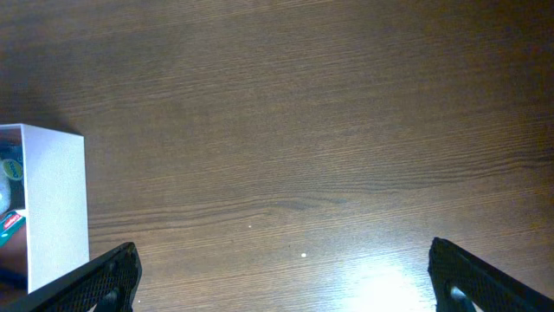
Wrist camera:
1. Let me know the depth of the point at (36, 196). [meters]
0.283 meters
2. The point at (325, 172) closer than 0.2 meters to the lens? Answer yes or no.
no
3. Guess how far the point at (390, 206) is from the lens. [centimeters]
37.0 centimeters
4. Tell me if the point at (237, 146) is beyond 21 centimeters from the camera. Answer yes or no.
yes
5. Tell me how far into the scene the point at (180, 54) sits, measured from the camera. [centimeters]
38.0 centimeters
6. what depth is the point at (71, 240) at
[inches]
12.8 inches
